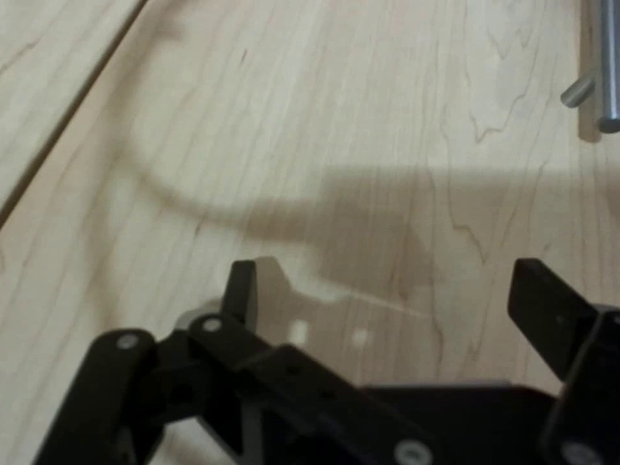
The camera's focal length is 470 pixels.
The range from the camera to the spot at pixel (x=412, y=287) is 18 centimeters.
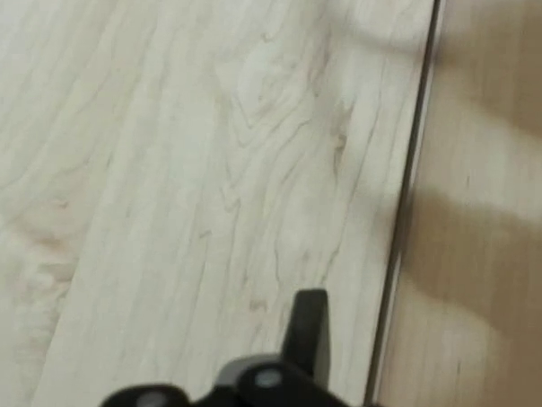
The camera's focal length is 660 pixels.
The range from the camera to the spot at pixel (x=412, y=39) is 37 centimeters.
